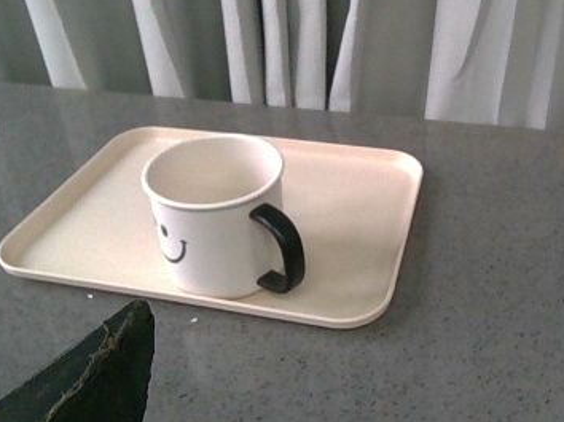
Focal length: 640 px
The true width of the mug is 87 millimetres.
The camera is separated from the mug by 465 millimetres.
